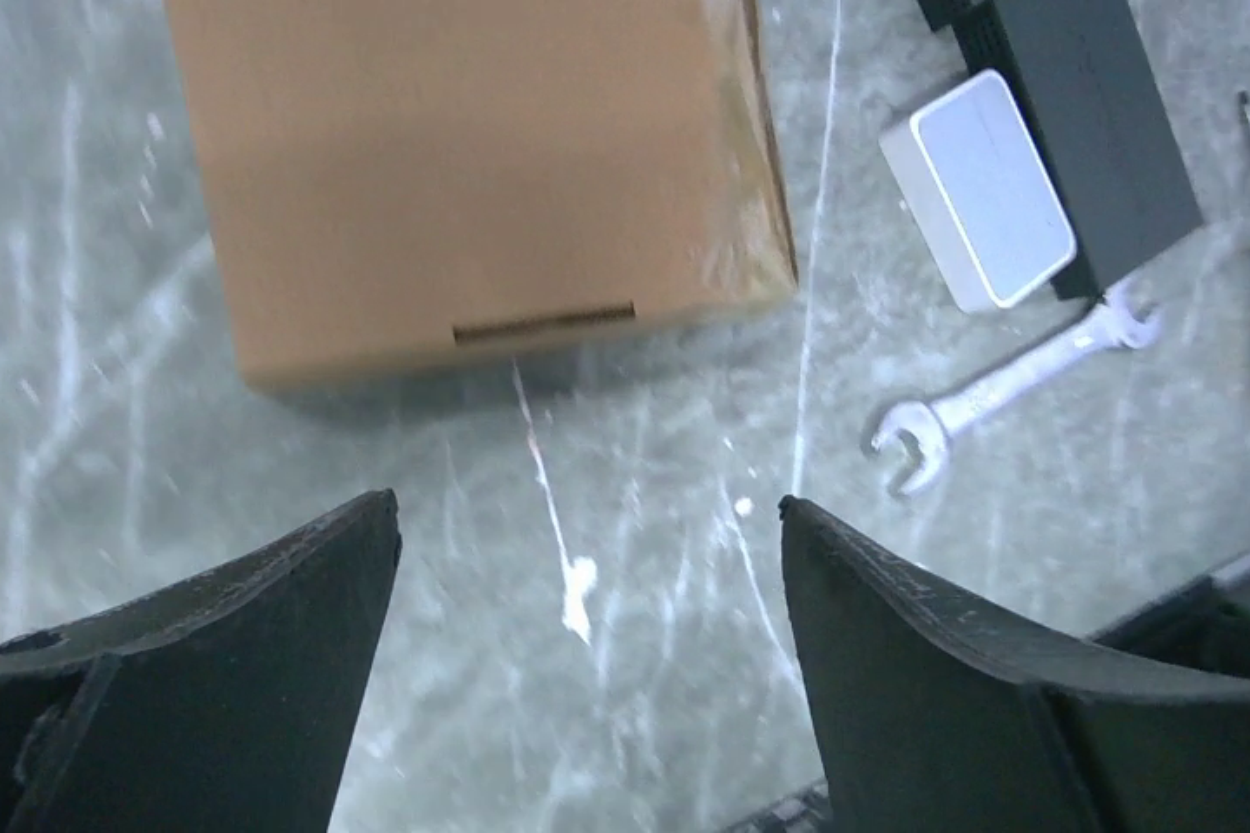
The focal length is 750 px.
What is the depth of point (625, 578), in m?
0.308
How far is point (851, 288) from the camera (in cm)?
35.5
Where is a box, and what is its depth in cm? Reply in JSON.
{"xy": [493, 190], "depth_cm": 22.7}
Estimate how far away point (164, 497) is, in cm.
24.7
